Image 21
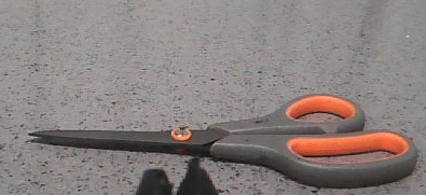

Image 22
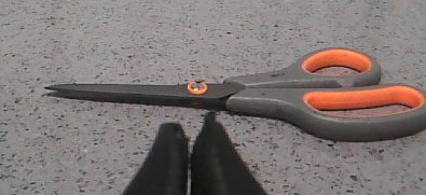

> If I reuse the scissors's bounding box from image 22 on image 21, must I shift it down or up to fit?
Down.
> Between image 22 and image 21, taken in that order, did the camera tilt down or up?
Up.
